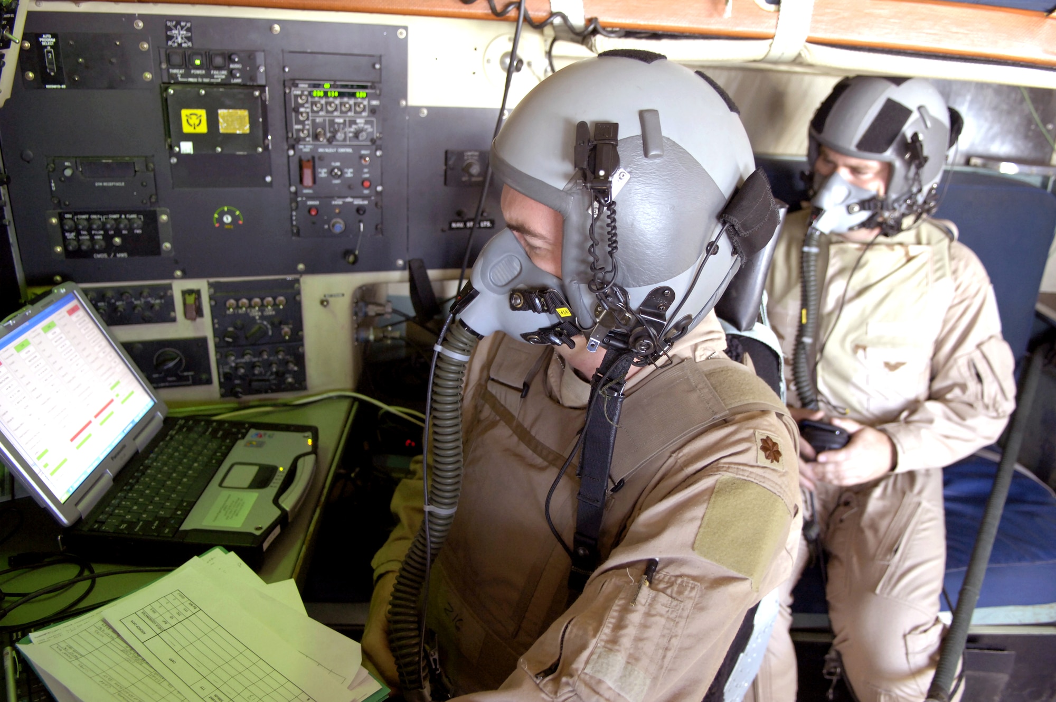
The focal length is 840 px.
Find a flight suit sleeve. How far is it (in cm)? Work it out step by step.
Pixel: (961, 377)
Opposite edges: (937, 466), (982, 265)
Apparent size = √((982 − 937)² + (466 − 265)²) = 206 px
Real size ≈ 37.7 cm
Depth = focal length × real size / apparent size = 840 × 37.7 / 206 = 153.7 cm
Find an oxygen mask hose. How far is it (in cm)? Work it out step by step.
Pixel: (807, 321)
Opposite edges: (804, 408), (811, 226)
Apparent size = √((811 − 804)² + (408 − 226)²) = 182 px
Real size ≈ 35.1 cm
Depth = focal length × real size / apparent size = 840 × 35.1 / 182 = 162.0 cm
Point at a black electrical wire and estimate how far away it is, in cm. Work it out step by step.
Pixel: (572, 456)
Opposite edges: (553, 536), (614, 363)
Apparent size = √((614 − 553)² + (536 − 363)²) = 183 px
Real size ≈ 19.7 cm
Depth = focal length × real size / apparent size = 840 × 19.7 / 183 = 90.4 cm
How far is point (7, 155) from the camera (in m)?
1.17
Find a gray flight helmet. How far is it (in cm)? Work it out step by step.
Pixel: (658, 163)
Opposite edges: (569, 66), (713, 305)
Apparent size = √((713 − 569)² + (305 − 66)²) = 279 px
Real size ≈ 27.0 cm
Depth = focal length × real size / apparent size = 840 × 27.0 / 279 = 81.3 cm
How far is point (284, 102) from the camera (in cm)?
125.2
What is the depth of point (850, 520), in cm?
156.9
